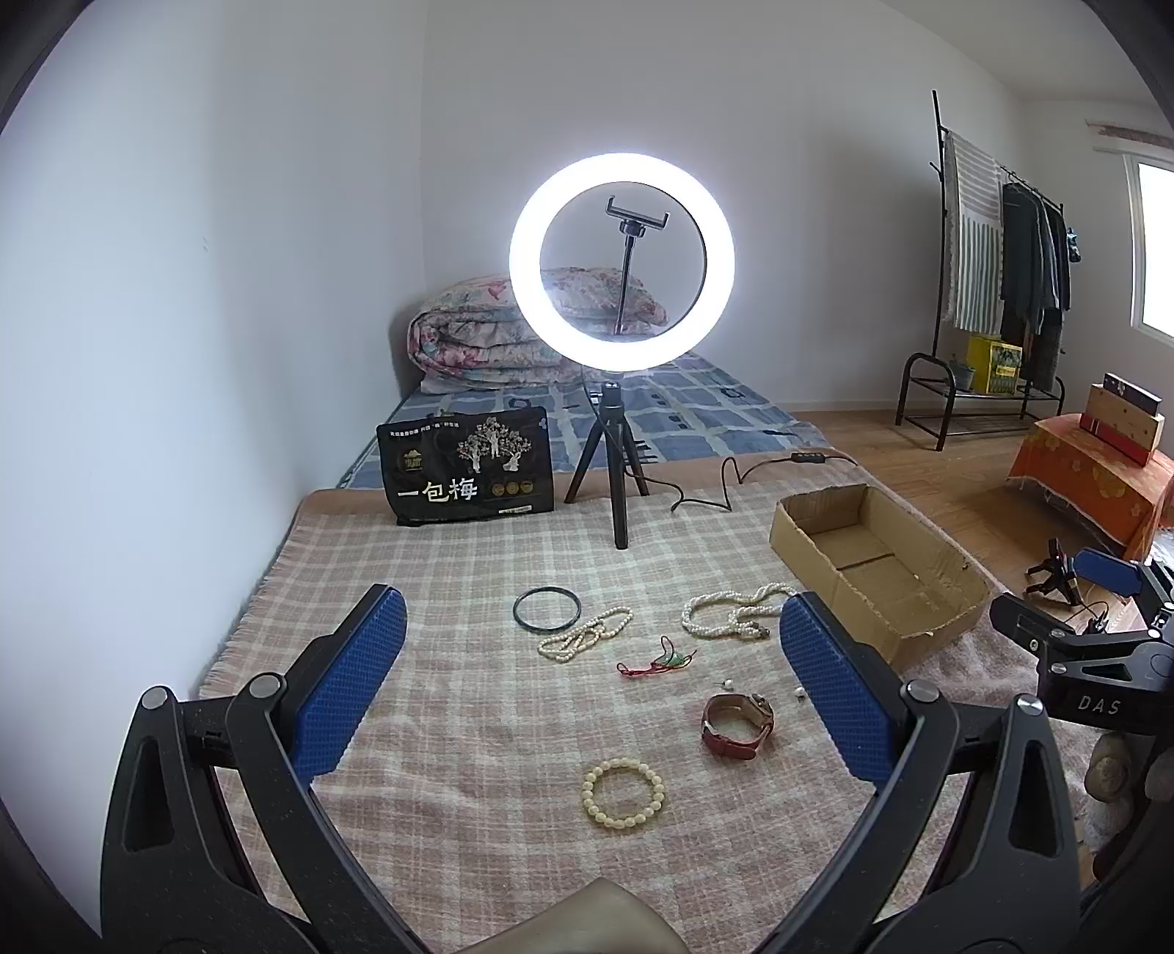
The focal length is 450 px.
Input: Which side of the image centre is crowded by the cardboard box located at x=902, y=588, right or left? Answer in JSON.
Output: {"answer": "right"}
Input: In normalised coordinates running from -1 at the right edge to +1 at the left edge, is the cardboard box located at x=902, y=588's horizontal coordinate negative or positive? Answer in JSON.
Output: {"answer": "negative"}
